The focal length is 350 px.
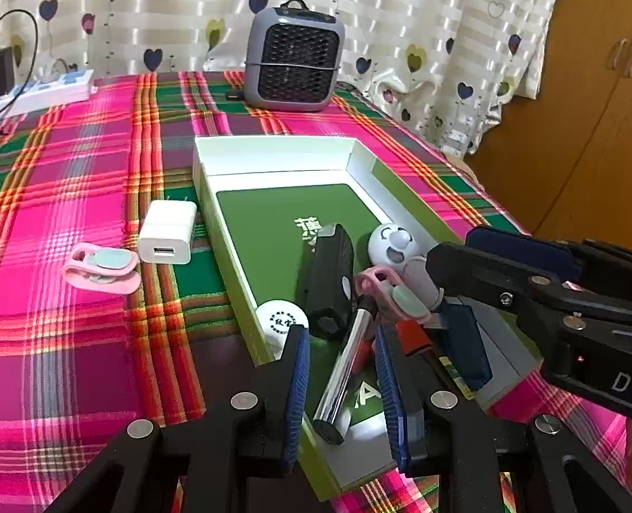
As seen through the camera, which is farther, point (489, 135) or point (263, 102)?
point (489, 135)

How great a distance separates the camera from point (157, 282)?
18.6 centimetres

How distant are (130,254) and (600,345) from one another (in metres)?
0.201

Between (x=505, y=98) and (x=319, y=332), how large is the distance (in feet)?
3.236

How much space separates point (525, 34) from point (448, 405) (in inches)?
40.98

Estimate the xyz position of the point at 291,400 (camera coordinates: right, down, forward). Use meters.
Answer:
(-0.007, 0.036, 0.082)

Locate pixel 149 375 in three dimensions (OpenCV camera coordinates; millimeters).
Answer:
(-80, 57, 145)

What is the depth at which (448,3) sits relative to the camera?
61.2 cm

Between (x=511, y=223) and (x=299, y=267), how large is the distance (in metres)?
0.246

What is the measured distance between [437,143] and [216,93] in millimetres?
754

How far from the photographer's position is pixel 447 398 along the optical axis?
2.96 inches

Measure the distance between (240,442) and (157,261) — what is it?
0.152 meters

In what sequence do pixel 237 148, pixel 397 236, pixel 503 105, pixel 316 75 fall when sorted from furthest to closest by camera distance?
pixel 503 105
pixel 316 75
pixel 237 148
pixel 397 236

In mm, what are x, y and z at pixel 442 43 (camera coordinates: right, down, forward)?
(301, -517, 683)

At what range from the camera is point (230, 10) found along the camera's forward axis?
0.533 metres

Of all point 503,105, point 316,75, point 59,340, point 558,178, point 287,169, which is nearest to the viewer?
point 59,340

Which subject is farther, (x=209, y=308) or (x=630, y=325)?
(x=209, y=308)

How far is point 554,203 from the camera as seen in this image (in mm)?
804

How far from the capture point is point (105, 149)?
274mm

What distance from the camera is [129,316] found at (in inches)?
6.48

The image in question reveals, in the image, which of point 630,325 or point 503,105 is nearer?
point 630,325

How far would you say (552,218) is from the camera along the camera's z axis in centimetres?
82.0

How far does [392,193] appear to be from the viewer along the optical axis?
267 millimetres
